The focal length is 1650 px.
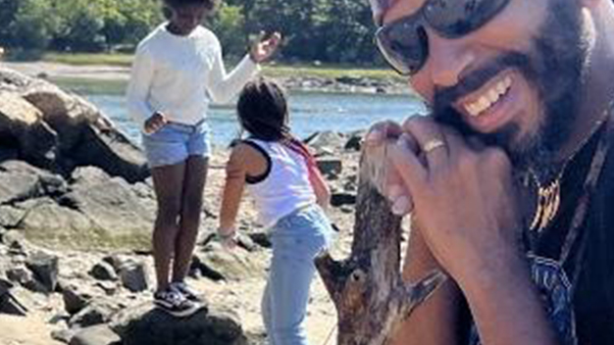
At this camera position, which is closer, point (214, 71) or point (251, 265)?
point (214, 71)

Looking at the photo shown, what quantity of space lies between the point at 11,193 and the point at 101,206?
3.22ft

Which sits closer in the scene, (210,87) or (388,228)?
(388,228)

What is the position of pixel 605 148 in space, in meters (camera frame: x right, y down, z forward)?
(0.36, -0.03, 2.03)

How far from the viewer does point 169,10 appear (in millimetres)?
8881

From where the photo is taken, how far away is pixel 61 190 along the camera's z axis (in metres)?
15.6

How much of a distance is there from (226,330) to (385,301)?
21.5 feet

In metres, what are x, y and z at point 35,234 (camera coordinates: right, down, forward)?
(-2.36, 0.54, 14.28)

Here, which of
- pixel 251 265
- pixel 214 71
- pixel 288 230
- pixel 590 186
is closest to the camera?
pixel 590 186

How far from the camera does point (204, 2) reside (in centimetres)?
885

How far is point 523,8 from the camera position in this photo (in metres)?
2.13

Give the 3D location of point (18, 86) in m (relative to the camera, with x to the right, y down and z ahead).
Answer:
(-3.27, -0.97, 18.59)

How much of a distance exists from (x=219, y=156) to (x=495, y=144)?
74.4 ft

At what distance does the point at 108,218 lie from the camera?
15.3 meters

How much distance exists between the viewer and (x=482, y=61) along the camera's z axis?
2139mm

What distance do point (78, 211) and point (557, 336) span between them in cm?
1342

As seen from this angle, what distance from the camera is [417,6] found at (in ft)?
7.33

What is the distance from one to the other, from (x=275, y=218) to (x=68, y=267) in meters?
5.96

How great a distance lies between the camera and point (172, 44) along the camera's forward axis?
29.2 feet

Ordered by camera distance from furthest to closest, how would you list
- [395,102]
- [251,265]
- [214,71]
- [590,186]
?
[395,102] → [251,265] → [214,71] → [590,186]

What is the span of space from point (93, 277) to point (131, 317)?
372 cm

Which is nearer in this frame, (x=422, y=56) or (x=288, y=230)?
(x=422, y=56)

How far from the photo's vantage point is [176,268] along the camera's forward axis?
9.34m
